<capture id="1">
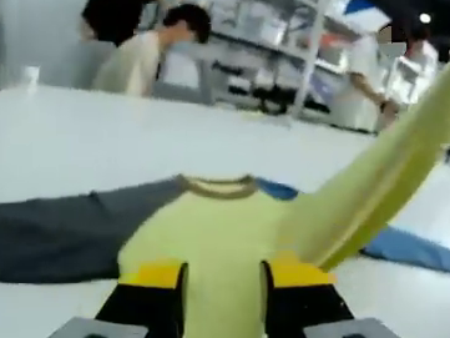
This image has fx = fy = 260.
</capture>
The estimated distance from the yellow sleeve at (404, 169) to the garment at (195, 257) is 0.206 m.
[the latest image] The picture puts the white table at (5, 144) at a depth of 0.355 m.
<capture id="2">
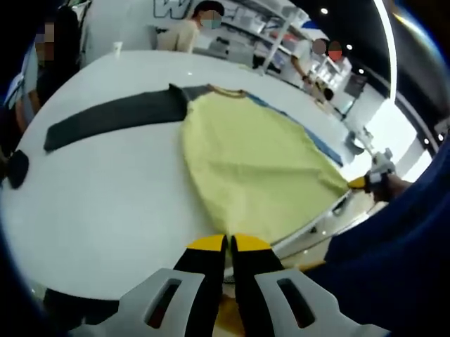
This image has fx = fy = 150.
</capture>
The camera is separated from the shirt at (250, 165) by 0.226 m.
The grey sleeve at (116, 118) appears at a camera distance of 0.203 m.
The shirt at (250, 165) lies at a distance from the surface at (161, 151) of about 0.134 m.
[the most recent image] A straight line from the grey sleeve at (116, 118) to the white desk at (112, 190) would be 0.148 m long.
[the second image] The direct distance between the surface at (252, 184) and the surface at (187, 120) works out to 0.153 m.
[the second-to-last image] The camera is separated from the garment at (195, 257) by 0.255 m.
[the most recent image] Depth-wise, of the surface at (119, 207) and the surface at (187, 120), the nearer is the surface at (119, 207).
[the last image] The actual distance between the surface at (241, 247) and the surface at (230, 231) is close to 0.062 m.
